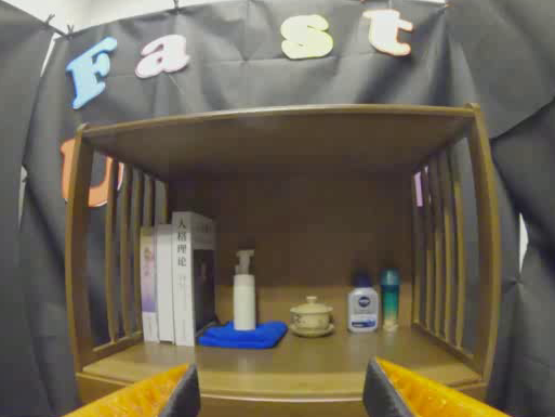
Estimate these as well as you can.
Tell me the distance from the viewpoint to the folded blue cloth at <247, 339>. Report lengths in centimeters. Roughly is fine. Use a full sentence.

The distance from the camera to the folded blue cloth at <247, 339> is 57 cm.

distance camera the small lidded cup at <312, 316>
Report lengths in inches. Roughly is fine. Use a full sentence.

The estimated depth of the small lidded cup at <312, 316> from the camera is 25 in.

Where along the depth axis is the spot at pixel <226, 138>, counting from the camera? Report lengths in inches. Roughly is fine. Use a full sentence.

The estimated depth of the spot at pixel <226, 138> from the camera is 20 in.

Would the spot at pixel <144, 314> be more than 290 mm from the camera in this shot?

Yes

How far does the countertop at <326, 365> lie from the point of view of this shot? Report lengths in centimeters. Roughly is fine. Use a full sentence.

The distance between the lens and the countertop at <326, 365> is 46 cm.

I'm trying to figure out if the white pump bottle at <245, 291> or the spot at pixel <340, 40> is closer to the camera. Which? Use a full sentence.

Comparing the white pump bottle at <245, 291> with the spot at pixel <340, 40>, the nearer to the camera is the white pump bottle at <245, 291>.

